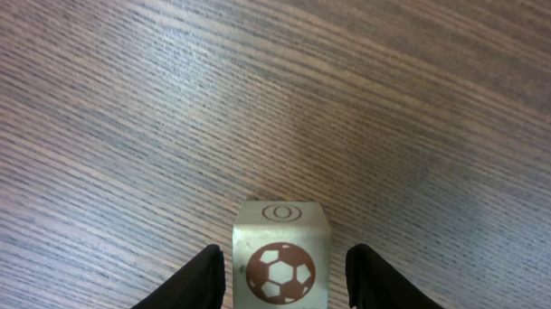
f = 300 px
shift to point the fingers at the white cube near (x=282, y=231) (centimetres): left 0.1, then up 2.2
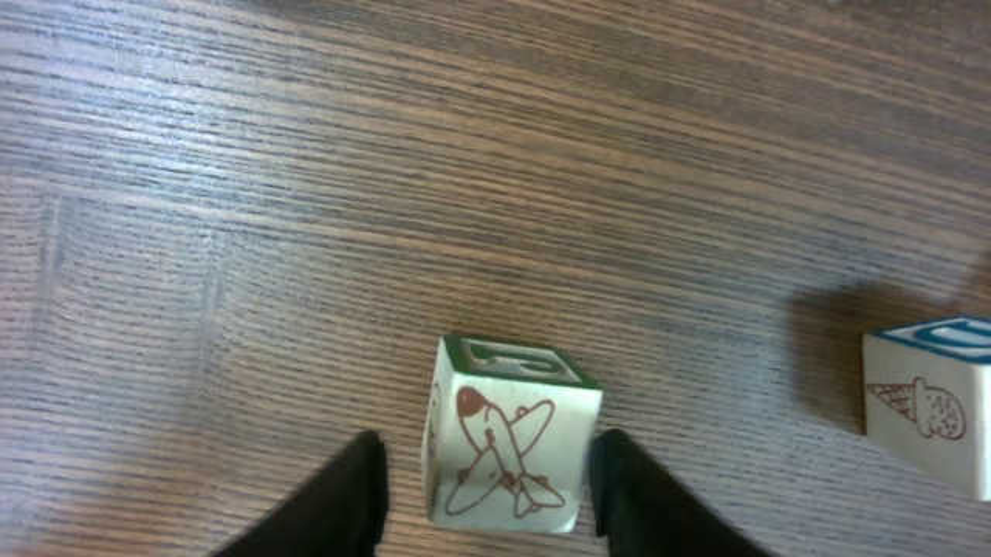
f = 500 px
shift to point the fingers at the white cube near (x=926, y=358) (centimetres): right 9.7, then up 0.7
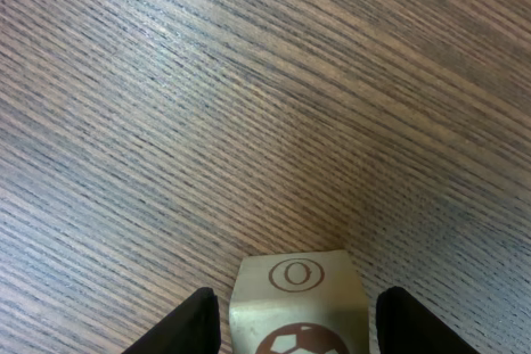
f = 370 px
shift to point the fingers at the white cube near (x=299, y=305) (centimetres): left 0.0, then up 1.3
